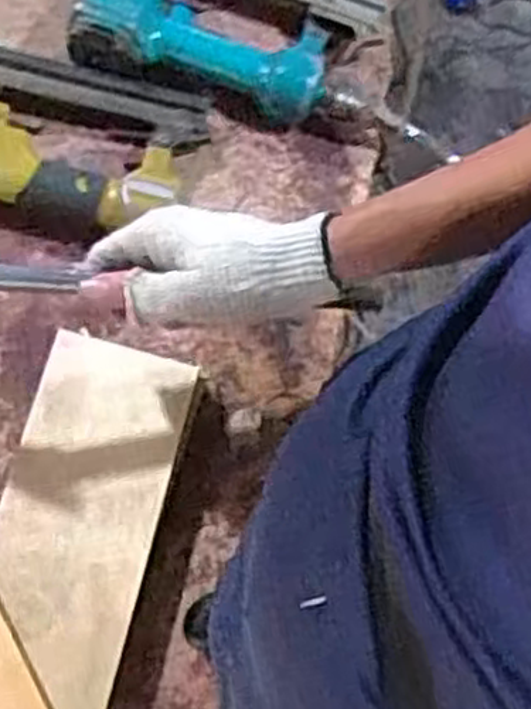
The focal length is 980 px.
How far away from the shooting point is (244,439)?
66.2 cm

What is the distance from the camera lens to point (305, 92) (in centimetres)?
72.2

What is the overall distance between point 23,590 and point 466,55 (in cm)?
130.3

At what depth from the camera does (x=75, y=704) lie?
0.562 meters

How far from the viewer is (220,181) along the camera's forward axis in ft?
2.373

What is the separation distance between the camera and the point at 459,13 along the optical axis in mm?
1626

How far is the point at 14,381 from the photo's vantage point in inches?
25.70

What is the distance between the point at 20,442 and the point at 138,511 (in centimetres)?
8.6

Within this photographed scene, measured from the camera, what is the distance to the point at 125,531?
598 millimetres

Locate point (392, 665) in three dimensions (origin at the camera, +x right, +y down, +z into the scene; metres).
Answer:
(0.047, 0.119, 0.383)

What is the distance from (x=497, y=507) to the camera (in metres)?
0.339

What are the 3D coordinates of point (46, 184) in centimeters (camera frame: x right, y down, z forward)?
(-15.1, -11.6, 65.9)

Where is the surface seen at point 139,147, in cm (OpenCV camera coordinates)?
(-9.4, -15.2, 71.8)

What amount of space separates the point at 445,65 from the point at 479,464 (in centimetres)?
135.4

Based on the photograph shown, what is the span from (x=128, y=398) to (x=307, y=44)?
0.992ft

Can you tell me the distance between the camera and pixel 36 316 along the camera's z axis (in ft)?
2.191
